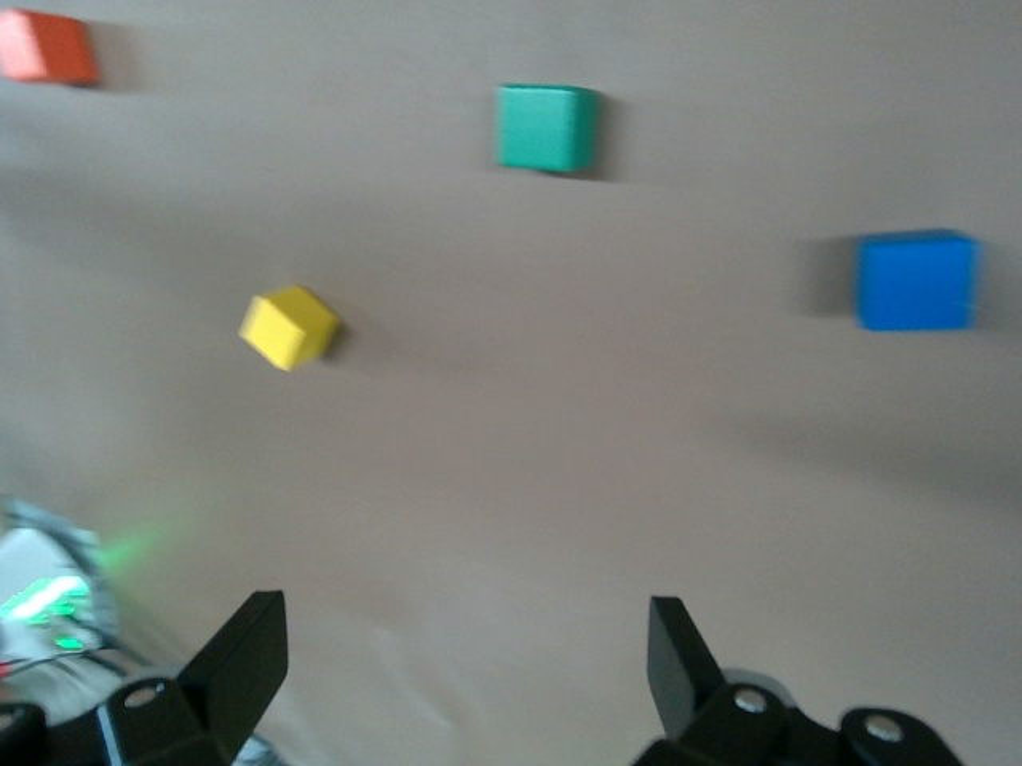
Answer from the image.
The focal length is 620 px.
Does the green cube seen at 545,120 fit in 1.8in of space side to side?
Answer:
No
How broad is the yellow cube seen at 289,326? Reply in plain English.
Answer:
Maybe 2.9in.
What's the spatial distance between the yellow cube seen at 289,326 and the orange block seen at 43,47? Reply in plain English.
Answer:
Around 12.8in.
